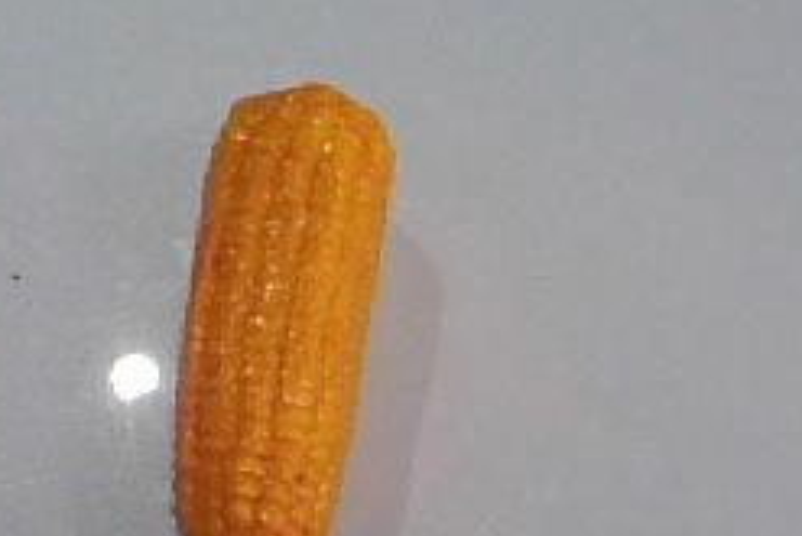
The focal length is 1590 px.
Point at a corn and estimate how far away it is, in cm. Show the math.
Pixel: (300, 167)
Edges: (186, 336), (363, 362)
Size in the image = √((363 − 186)² + (362 − 336)²) = 179 px
Physical size ≈ 4.2 cm
Depth = focal length × physical size / size in the image = 1590 × 4.2 / 179 = 37.3 cm
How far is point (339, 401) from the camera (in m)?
0.37
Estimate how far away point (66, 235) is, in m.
0.44
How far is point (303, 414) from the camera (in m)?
0.36
